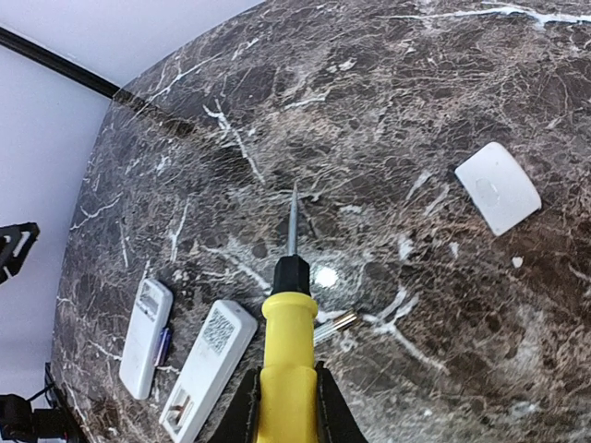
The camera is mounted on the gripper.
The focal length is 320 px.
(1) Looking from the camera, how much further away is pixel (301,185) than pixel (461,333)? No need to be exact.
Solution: about 9 centimeters
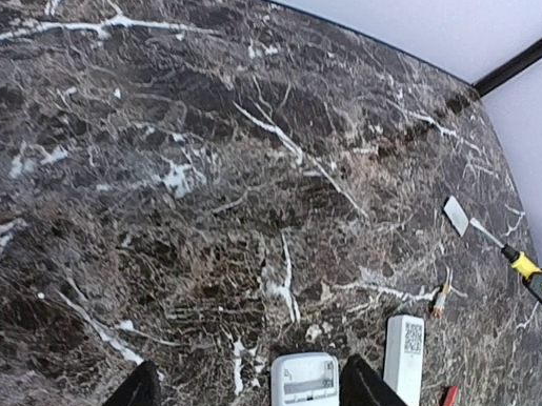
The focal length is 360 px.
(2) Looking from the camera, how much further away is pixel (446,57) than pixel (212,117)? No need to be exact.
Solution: about 33 centimeters
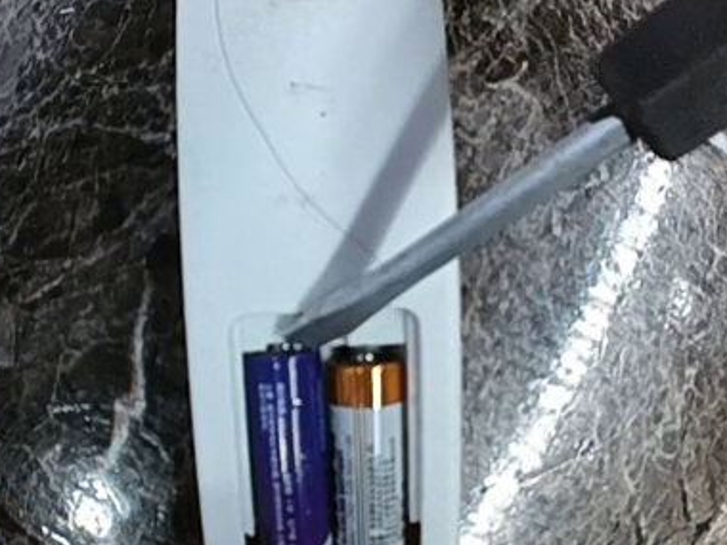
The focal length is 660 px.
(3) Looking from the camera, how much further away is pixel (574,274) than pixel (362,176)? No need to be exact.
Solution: about 3 centimeters
